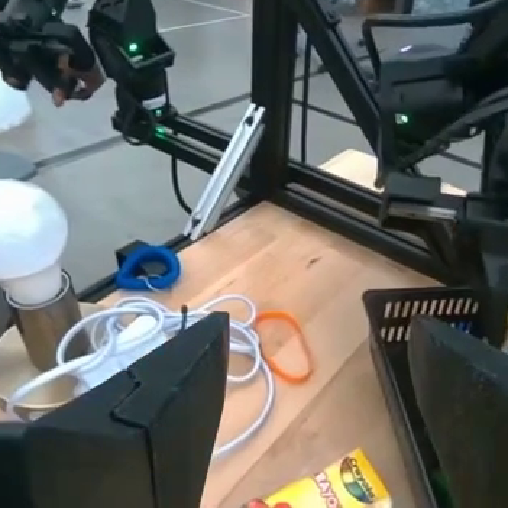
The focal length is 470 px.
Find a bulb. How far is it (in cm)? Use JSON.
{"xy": [9, 227], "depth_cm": 25.1}
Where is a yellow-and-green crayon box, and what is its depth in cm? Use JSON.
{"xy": [348, 487], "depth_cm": 26.1}
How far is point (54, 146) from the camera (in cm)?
238.7
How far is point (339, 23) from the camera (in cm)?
40.4
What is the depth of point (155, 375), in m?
0.072
